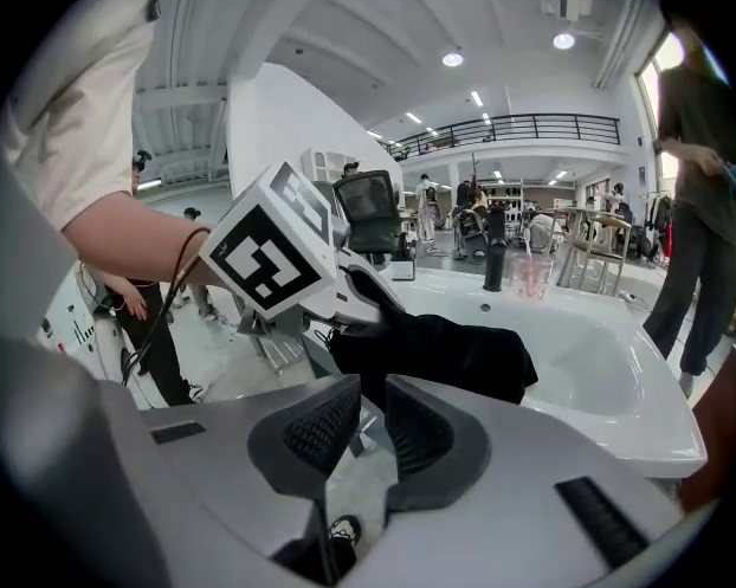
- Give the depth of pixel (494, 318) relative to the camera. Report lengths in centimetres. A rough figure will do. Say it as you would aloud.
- thirty-four centimetres
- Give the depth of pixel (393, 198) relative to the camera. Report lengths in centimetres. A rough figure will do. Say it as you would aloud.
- one hundred ten centimetres
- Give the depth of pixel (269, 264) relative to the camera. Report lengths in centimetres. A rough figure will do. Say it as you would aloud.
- nine centimetres
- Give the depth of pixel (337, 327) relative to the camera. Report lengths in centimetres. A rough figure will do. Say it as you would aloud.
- sixteen centimetres
